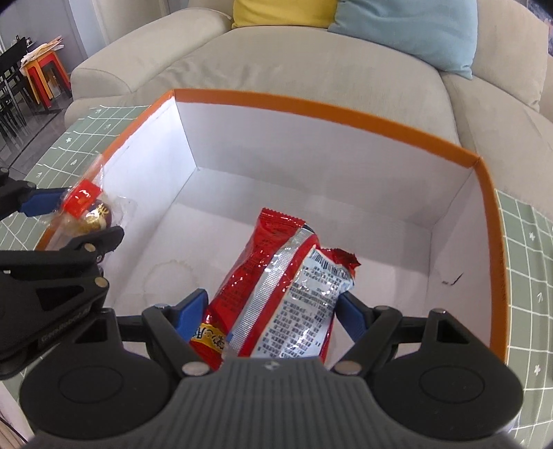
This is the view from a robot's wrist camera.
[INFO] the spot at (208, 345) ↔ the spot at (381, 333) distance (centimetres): 8.5
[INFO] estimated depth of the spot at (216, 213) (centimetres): 26.5
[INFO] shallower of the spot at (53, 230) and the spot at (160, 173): spot at (53, 230)
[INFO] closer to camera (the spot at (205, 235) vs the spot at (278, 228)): spot at (278, 228)
